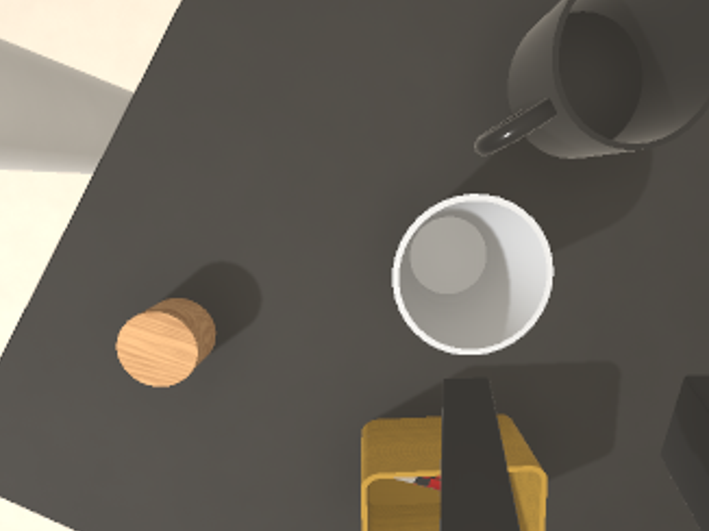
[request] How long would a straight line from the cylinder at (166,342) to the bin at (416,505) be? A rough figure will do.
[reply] about 20 cm
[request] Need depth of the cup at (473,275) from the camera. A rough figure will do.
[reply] about 34 cm
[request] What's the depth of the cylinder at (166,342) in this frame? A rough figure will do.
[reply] about 31 cm
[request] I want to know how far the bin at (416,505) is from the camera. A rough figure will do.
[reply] about 36 cm
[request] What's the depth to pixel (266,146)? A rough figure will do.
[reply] about 33 cm
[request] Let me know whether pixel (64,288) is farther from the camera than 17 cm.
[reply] yes
